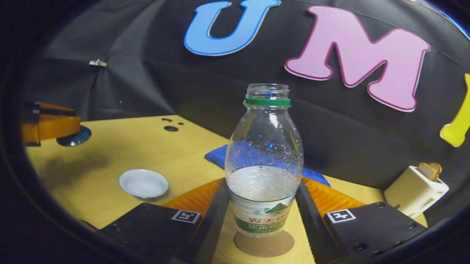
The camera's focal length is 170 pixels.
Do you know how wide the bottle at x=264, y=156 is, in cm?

5.8

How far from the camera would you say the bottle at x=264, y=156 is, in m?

0.110

